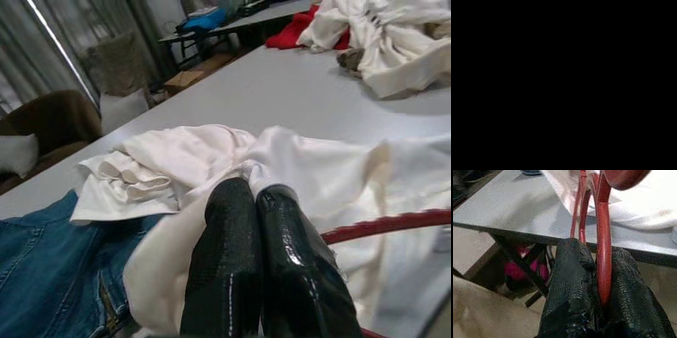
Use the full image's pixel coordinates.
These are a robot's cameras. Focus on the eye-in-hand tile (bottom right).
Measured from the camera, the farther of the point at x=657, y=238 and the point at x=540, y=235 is the point at x=540, y=235.
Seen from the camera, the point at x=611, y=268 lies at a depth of 7.2 cm.
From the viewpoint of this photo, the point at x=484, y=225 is 41.6 cm away.
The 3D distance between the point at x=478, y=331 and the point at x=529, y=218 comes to 37.1 cm.
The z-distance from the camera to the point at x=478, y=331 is 58.5 cm.
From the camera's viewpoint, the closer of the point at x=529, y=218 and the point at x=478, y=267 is the point at x=529, y=218.
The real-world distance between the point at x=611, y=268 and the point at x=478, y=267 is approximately 97.8 cm.
